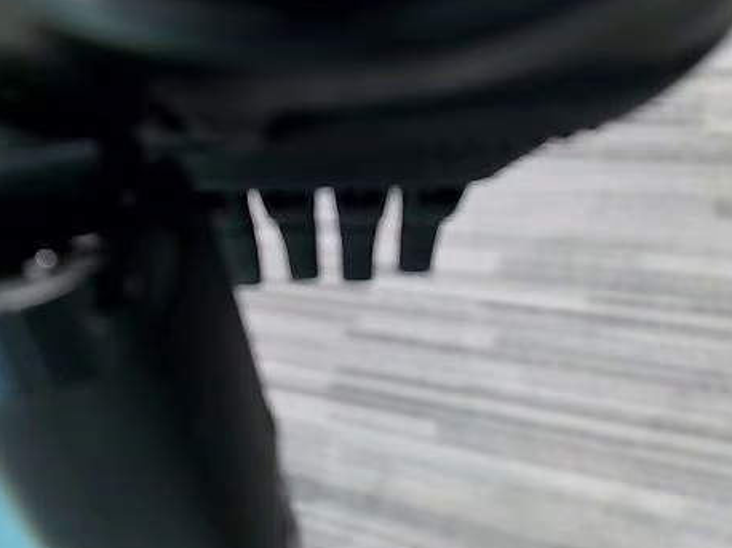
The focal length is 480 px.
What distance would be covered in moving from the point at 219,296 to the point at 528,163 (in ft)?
2.315

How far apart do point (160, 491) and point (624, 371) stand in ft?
2.056

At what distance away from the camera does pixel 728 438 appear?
542 millimetres

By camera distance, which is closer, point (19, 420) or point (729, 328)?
point (19, 420)

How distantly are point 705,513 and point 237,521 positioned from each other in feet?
2.048

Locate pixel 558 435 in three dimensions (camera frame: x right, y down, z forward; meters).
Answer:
(0.230, 0.194, 0.587)

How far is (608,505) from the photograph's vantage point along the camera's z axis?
551 millimetres

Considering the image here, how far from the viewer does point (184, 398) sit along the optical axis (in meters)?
0.068

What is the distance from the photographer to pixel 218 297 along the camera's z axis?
0.073 m

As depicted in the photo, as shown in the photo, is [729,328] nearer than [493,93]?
No

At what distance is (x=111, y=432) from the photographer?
0.207 feet

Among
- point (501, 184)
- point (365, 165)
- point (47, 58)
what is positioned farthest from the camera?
point (501, 184)

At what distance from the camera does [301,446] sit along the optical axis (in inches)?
26.25

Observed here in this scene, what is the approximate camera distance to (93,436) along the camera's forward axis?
63mm

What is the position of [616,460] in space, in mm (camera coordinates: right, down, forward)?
(285, 214, 562)

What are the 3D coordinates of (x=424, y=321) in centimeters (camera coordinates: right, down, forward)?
(8.0, 6.7, 67.9)

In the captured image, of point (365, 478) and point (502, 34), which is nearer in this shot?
point (502, 34)

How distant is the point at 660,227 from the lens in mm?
634

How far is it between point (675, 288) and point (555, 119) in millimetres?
650

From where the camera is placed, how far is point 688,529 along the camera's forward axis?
52.4 cm

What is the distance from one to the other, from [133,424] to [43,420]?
1.0 centimetres

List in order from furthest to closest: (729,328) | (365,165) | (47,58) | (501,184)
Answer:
(501,184)
(729,328)
(365,165)
(47,58)

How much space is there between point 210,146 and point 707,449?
25.88 inches
